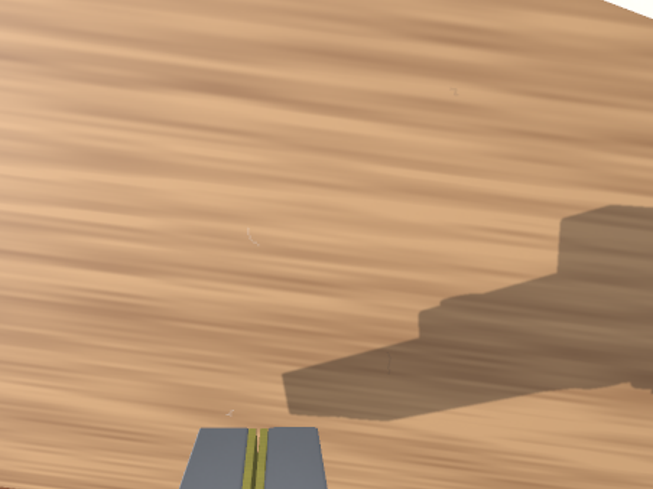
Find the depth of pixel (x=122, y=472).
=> 6.6 inches.
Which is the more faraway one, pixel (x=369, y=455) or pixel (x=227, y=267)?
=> Pixel (x=369, y=455).
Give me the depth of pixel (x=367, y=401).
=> 6.0 inches.
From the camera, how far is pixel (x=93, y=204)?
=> 5.1 inches.
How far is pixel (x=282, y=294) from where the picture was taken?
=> 5.5 inches.
